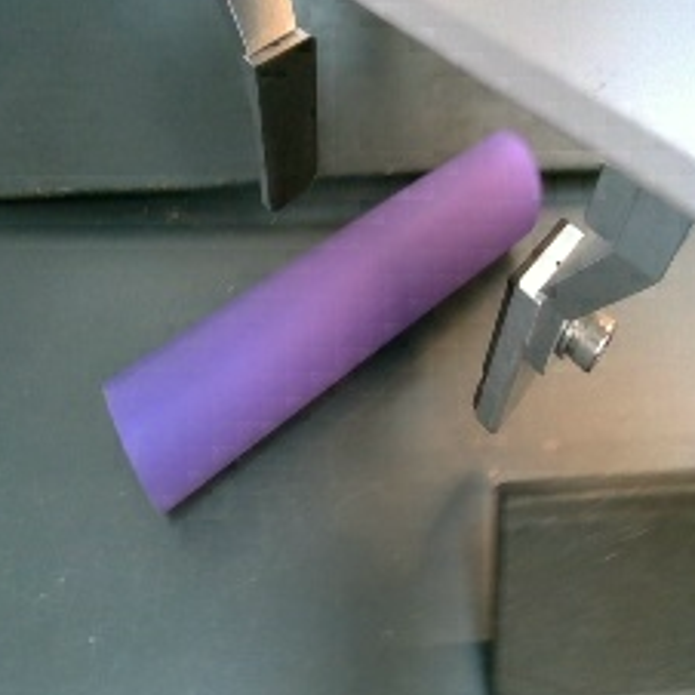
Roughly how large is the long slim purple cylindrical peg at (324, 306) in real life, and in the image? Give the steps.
True span ≈ 14.9 cm
Edges: (128, 454), (531, 151)
Span in pixels = sqrt((531 - 128)^2 + (454 - 151)^2) = 504 px
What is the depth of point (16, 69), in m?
0.191
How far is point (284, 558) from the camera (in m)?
0.138
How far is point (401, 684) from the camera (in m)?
0.123
